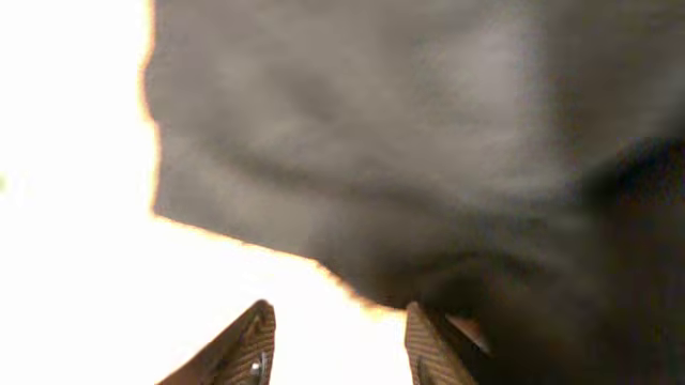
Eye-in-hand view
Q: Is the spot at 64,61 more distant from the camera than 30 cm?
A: No.
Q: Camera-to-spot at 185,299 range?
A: 15.3 cm or so.
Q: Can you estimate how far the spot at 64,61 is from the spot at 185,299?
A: My estimate is 12.1 cm.
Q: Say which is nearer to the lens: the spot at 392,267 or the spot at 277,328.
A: Going with the spot at 392,267.
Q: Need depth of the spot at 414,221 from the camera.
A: Somewhere near 10.0 cm.
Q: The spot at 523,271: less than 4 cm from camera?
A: No.
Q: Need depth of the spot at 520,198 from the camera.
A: Looks like 8.5 cm.
